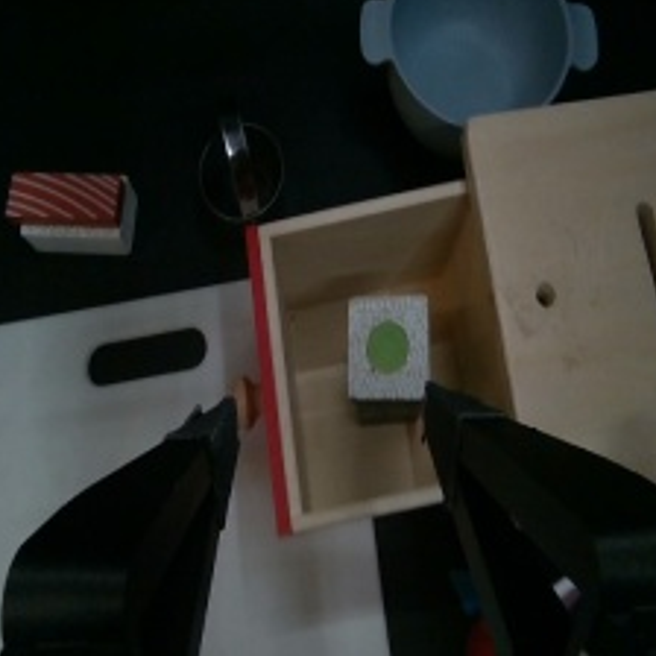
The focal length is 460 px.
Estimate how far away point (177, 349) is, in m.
0.303
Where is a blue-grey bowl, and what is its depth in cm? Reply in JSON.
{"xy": [481, 48], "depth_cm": 34.5}
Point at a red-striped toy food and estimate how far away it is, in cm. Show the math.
Pixel: (71, 206)
Opposite edges: (7, 213), (136, 213)
Size in the image = 136 - 7 = 129 px
True size: about 8.0 cm
Distance = focal length * true size / size in the image = 460 * 8.0 / 129 = 28.5 cm
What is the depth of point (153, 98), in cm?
33.8
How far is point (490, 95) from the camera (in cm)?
33.9
